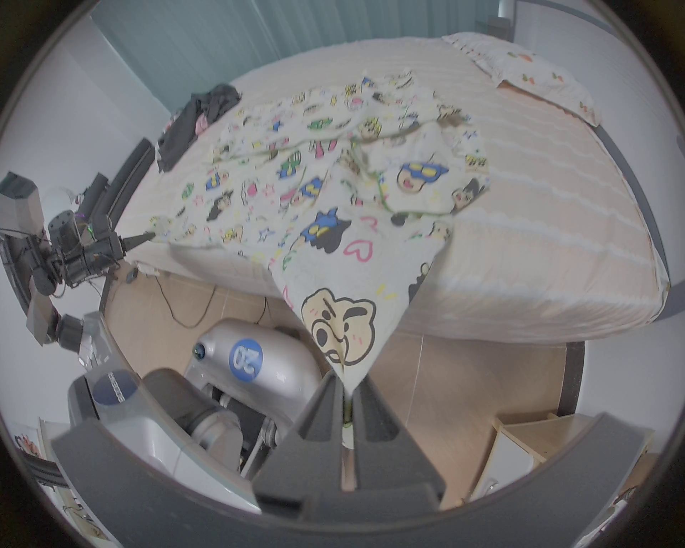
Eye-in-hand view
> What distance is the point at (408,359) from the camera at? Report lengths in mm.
513 mm.
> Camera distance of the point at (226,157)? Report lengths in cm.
33.1 cm.
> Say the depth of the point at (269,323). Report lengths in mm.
655 mm.
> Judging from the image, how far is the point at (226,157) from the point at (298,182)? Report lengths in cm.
26.2 cm.
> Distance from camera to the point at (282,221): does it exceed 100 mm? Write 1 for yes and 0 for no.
1
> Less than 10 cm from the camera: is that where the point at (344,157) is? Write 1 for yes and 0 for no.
0
